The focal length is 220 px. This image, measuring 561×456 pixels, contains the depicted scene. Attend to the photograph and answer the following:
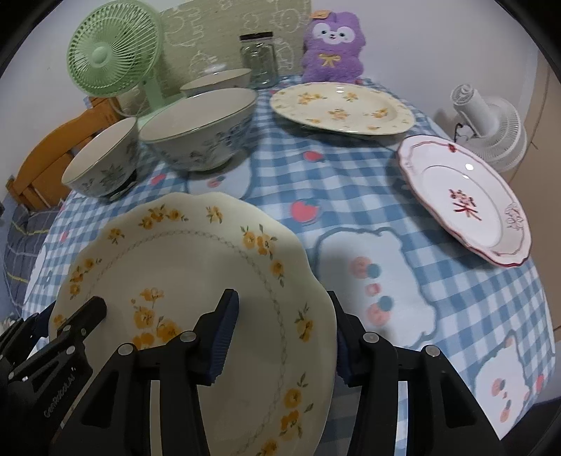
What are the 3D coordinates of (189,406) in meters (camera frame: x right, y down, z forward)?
(-0.025, 0.046, 0.043)

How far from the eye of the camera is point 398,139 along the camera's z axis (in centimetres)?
23.4

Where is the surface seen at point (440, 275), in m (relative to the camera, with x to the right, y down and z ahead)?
(0.123, 0.026, 0.129)

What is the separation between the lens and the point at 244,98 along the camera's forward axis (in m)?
0.191

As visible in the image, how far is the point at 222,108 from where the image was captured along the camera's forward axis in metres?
0.213

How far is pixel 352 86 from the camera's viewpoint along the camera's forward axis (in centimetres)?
28.9

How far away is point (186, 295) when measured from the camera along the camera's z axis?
13.0cm

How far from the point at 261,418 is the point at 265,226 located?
0.343ft

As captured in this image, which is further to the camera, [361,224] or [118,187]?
[118,187]

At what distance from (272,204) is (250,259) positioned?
0.221ft

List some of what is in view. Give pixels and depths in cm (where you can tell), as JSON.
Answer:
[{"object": "matching flowered plate", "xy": [340, 105], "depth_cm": 28.8}, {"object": "red-trimmed plate", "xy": [466, 200]}]

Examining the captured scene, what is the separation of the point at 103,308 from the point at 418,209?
0.276 metres

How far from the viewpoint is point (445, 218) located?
120 millimetres

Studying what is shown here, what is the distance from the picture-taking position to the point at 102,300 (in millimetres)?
121

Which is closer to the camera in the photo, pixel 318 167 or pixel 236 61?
pixel 318 167

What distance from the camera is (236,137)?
176mm

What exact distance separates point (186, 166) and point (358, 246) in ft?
0.539

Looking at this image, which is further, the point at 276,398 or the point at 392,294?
the point at 392,294
